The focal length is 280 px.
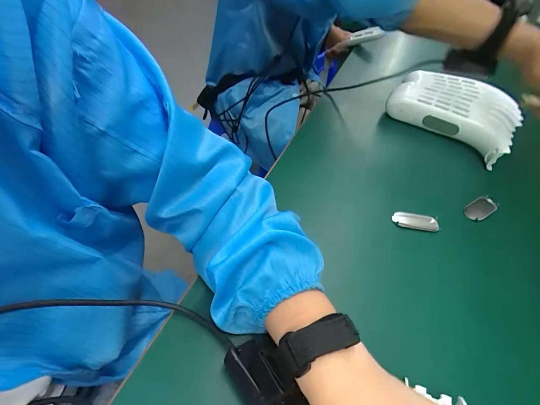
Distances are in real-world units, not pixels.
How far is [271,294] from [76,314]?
17.0cm

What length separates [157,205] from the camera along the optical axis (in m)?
0.24

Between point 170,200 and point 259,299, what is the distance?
0.371ft

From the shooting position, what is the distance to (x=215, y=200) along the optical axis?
0.847 feet

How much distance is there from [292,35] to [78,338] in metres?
0.81

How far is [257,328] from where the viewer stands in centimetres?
25.5

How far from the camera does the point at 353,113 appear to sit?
604mm

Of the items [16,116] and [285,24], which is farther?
[285,24]

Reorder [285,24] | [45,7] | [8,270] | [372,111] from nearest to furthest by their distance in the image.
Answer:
[45,7]
[8,270]
[372,111]
[285,24]

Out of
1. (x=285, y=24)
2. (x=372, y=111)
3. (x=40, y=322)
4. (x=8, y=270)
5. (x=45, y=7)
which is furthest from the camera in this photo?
(x=285, y=24)

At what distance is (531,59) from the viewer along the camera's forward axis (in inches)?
13.35

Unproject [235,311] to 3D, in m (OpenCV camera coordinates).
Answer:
(-0.028, 0.089, 0.231)

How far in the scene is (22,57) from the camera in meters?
0.14

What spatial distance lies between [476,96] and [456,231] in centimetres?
24.7

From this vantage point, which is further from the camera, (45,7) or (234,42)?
(234,42)

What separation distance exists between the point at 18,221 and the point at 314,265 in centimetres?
20.7

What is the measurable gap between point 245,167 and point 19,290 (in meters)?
0.20

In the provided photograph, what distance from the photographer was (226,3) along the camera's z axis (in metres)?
0.71

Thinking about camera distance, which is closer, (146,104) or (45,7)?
(45,7)

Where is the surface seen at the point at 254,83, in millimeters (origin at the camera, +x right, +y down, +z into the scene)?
(-44, -350, 830)

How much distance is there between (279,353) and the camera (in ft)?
0.67

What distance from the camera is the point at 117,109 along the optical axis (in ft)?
0.65

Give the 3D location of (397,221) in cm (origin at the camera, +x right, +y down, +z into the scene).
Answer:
(16.0, 2.4, 35.4)
